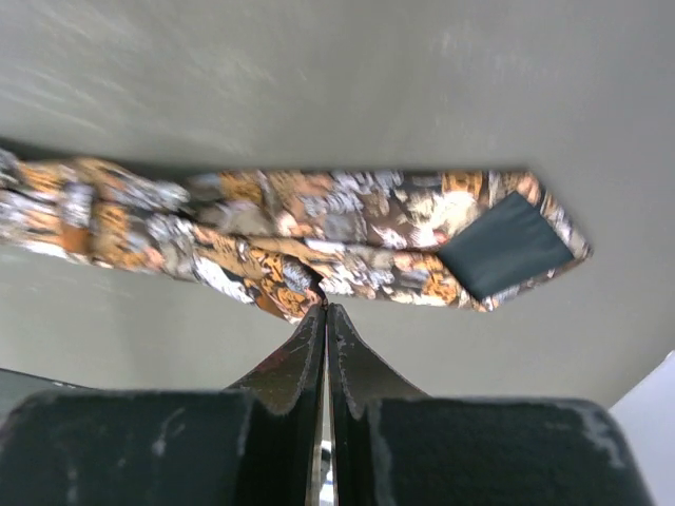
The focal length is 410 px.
Weighing point <611, 215> against point <66, 331> for camera distance, the nearer is point <611, 215>.
In this image, the depth of point <503, 150> is roughly 17.6cm.
Going straight from point <616, 454> to point <611, 215> covers 19.3cm.
Depth comparison of point <565, 19> and point <126, 186>: the farther is point <126, 186>.
The z-distance from the camera to point <616, 454> is 3.2cm.
In this image, the depth of point <79, 326> is roughly 27.5cm.
The distance separating point <126, 186> and point <503, 150> is roughly 17.6cm.
